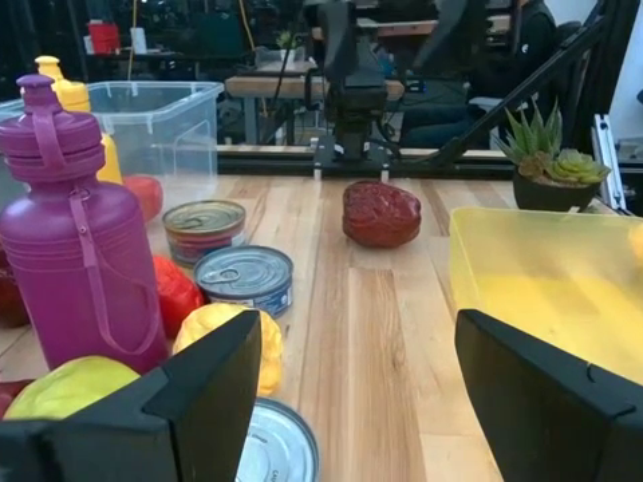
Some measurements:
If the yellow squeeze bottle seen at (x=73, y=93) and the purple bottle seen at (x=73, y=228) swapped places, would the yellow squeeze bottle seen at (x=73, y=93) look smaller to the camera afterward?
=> No
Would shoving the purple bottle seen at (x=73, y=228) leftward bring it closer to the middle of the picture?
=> No
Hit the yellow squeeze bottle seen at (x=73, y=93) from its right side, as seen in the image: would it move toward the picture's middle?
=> No
